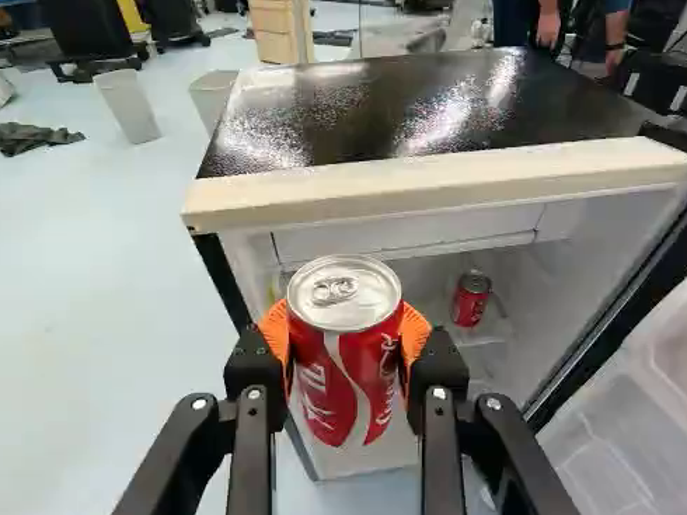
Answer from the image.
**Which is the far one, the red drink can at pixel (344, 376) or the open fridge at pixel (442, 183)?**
The farther one is the open fridge.

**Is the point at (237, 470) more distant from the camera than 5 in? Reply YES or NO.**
NO

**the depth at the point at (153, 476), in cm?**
The point at (153, 476) sits about 9.7 cm away.

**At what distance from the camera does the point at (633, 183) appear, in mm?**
Roughly 278 mm from the viewpoint.

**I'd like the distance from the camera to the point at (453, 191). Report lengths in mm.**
Its depth is about 268 mm.

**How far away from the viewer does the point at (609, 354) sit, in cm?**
Close to 42.2 cm.

